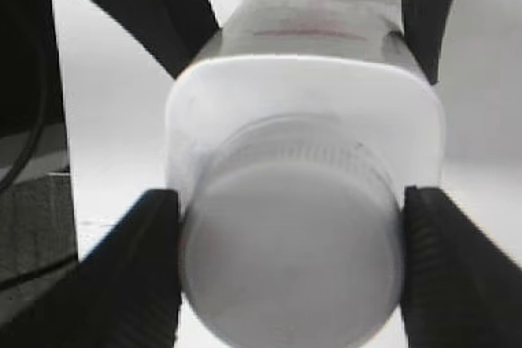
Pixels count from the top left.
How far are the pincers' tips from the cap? 0.011 meters
